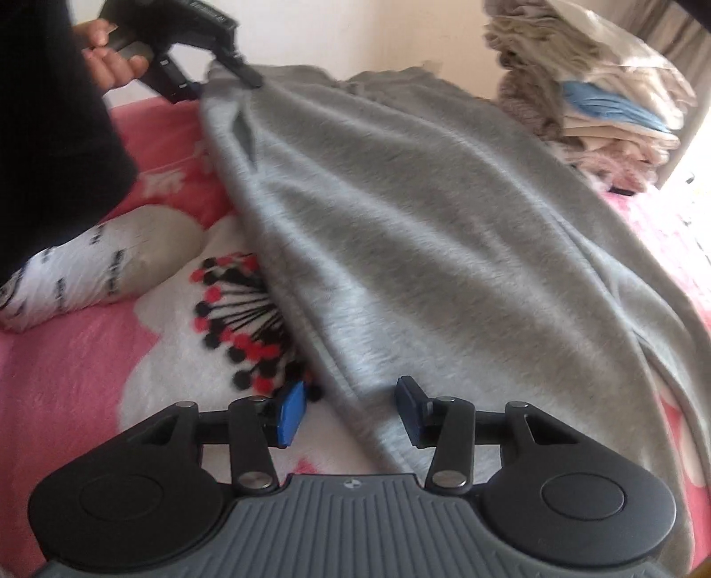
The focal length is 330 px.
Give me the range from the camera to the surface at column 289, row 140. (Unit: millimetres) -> Around 236 millimetres.
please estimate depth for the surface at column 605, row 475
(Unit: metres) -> The depth is 0.046 metres.
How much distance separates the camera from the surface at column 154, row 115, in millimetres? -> Looks like 276 millimetres.
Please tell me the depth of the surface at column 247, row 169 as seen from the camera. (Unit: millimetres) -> That's 210 millimetres.
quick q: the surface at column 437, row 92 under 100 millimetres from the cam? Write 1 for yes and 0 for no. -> 0
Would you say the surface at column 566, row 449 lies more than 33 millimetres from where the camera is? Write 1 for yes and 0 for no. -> 1
